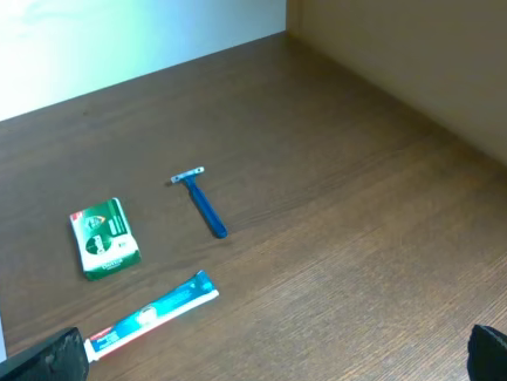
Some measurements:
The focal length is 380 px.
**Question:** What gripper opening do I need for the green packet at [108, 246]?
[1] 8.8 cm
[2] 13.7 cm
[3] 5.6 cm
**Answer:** 3

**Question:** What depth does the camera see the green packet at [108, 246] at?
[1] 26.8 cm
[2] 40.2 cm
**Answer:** 2

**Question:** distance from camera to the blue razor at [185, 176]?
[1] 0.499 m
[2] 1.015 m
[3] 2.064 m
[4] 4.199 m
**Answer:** 1

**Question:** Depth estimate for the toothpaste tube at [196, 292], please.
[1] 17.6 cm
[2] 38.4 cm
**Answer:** 2

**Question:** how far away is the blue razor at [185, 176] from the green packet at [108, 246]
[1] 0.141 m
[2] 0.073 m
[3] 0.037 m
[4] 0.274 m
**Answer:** 1

